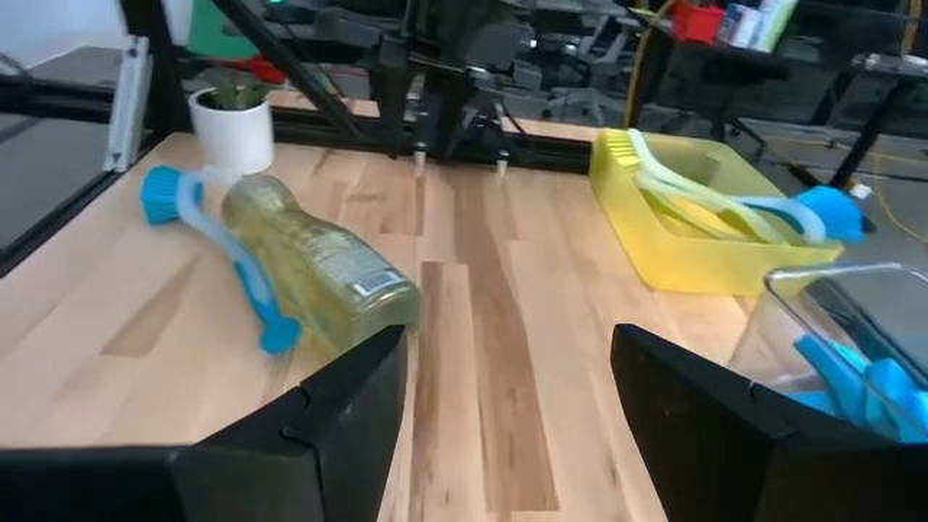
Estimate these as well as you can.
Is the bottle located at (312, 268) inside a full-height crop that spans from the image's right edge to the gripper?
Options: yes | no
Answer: no
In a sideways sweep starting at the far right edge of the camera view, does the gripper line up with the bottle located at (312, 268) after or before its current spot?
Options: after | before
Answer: after
